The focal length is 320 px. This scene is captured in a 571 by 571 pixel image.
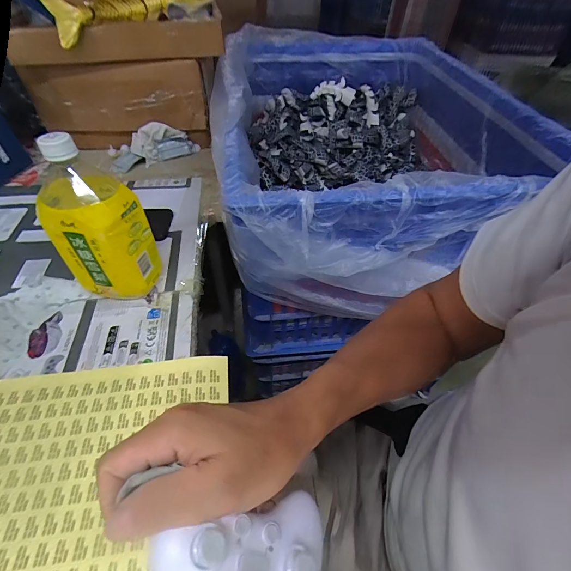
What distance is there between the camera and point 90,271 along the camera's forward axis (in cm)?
39.0

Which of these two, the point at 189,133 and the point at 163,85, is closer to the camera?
the point at 163,85

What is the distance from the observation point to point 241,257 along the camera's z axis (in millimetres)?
523

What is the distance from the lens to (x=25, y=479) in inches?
11.61

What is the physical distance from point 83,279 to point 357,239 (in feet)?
1.27

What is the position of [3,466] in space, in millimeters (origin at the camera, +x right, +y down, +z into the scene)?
(-264, 170, 301)

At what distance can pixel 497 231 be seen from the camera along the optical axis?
10.41 inches

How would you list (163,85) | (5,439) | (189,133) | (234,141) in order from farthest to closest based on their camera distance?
(189,133) > (163,85) > (234,141) > (5,439)

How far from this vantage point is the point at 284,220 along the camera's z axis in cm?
44.4

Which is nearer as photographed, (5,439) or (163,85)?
(5,439)

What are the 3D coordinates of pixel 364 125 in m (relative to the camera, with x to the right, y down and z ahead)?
(0.234, -0.476, 0.954)

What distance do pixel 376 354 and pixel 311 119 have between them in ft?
2.84

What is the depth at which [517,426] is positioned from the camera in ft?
0.67

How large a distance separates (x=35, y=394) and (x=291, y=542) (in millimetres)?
309

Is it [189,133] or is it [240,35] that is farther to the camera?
[240,35]

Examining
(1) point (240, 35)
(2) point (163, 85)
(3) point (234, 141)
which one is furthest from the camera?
(1) point (240, 35)

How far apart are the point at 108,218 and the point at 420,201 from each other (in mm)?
398

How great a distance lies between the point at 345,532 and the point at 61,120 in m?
0.89

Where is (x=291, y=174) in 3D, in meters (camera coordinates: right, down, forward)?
(0.020, -0.346, 1.004)

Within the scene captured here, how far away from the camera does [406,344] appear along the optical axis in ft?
1.01

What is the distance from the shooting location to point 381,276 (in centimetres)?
54.7

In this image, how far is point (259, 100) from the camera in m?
1.02

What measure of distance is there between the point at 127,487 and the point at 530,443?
238 millimetres
